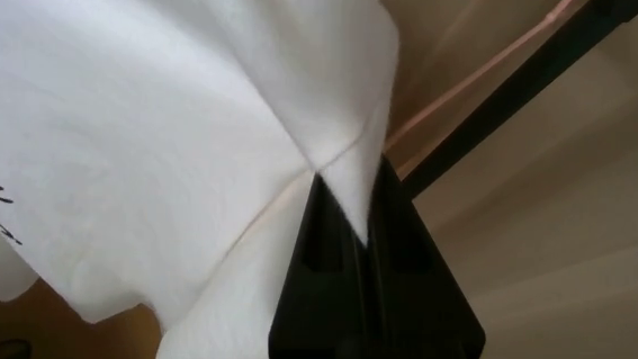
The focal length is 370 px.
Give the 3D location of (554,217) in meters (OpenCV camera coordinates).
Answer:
(0.301, 0.049, 0.456)

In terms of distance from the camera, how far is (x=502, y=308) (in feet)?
1.951

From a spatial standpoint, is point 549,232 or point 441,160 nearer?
point 441,160

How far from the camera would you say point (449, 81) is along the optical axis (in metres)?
0.476

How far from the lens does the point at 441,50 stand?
46.1 centimetres

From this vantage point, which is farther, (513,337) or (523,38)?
(513,337)

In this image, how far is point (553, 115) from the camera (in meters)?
0.399

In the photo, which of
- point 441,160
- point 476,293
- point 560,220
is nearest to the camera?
point 441,160

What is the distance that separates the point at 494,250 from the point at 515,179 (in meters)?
0.135

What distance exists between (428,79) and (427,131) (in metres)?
0.080

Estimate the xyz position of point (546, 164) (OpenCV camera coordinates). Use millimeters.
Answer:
(275, -18, 431)

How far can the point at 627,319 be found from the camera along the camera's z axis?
44.6cm

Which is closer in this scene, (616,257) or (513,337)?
(616,257)

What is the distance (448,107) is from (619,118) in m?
0.192

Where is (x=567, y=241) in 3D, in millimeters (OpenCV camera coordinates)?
(319, 79, 458)

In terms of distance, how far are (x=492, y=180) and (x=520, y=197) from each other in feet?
0.135

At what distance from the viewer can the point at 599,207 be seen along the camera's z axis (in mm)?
409

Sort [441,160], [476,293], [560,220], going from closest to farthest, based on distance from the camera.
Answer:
[441,160] < [560,220] < [476,293]

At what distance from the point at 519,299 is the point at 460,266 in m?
0.099

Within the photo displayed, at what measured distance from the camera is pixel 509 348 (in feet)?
2.061

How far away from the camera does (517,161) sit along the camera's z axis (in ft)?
1.499

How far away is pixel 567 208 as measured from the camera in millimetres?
437

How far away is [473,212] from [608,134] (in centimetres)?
21.4
